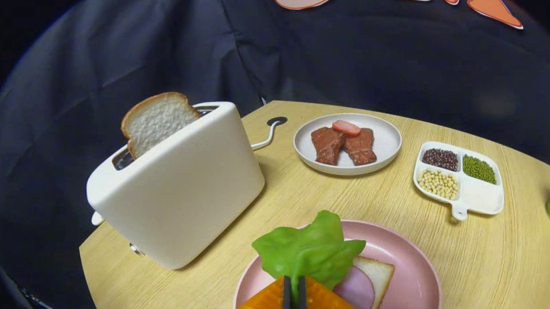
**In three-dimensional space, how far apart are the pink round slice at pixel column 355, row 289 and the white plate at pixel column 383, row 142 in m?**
Close to 0.311 metres.

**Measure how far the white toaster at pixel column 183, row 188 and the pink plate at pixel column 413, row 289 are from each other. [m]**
~0.263 metres

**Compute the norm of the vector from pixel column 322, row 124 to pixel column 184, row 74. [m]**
They're about 0.758 metres apart.

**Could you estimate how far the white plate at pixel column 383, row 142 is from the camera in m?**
Approximately 0.377 metres.

